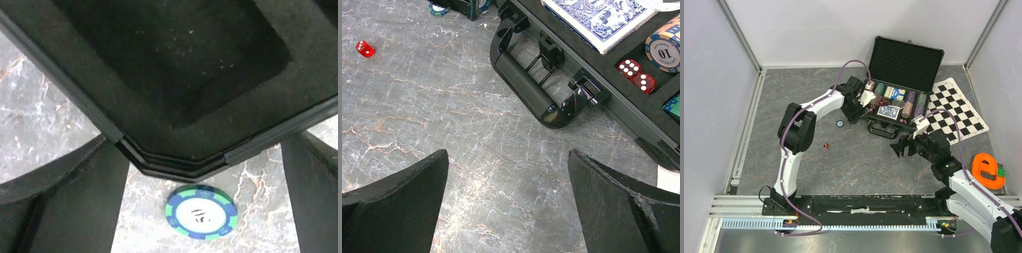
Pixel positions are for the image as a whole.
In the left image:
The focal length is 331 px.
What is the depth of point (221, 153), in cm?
9.7
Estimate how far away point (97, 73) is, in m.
0.089
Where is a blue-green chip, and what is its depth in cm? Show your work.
Position in the image: (202, 212)
Edges: (164, 211), (237, 211)
Size in pixels = 237 - 164 = 73 px
Physical size ≈ 4.0 cm
Depth = focal length * physical size / size in pixels = 331 * 4.0 / 73 = 18.1 cm
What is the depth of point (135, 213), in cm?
18.9
